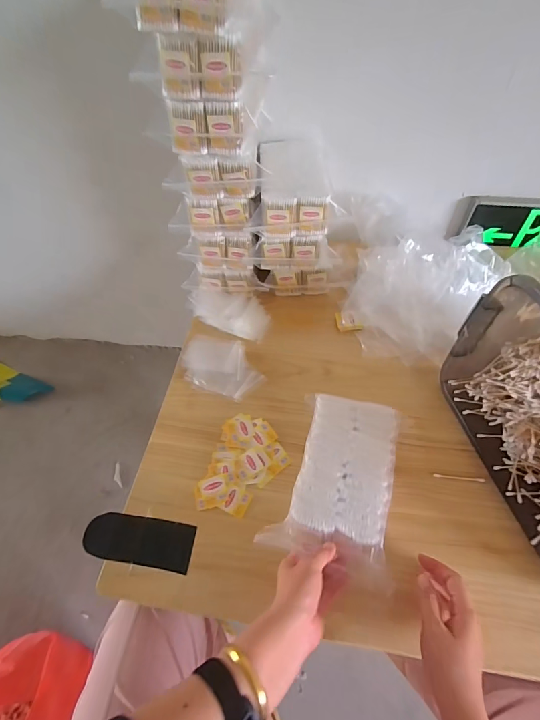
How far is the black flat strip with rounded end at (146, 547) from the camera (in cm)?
54.8
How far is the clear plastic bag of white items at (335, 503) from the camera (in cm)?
51.6
